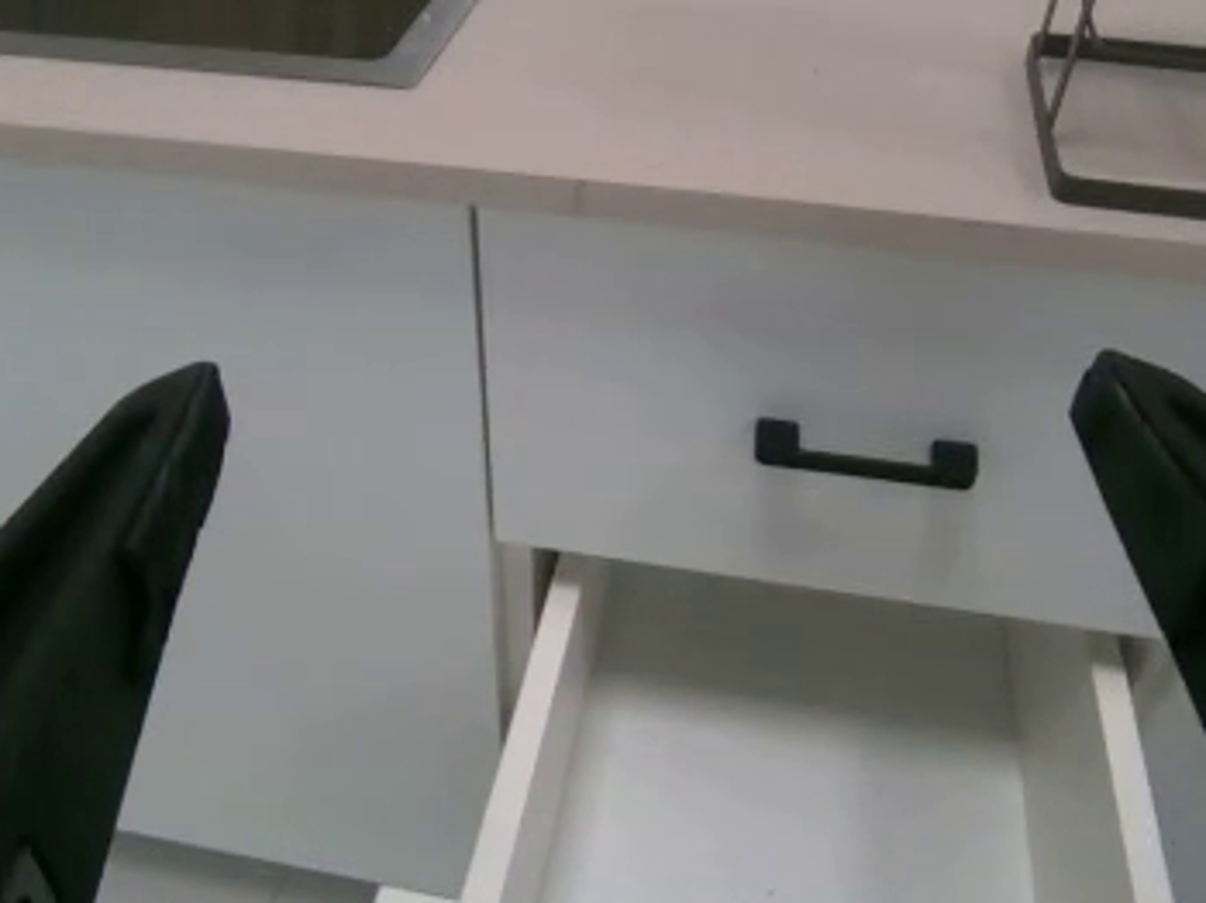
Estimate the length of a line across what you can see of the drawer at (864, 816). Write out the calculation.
Physical size ≈ 33.1 cm
Opposite edges: (500, 763), (1158, 860)
Size in pixels = √((1158 - 500)² + (860 - 763)²) = 665 px
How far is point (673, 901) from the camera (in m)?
0.666
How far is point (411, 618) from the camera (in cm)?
68.6
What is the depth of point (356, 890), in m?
1.009
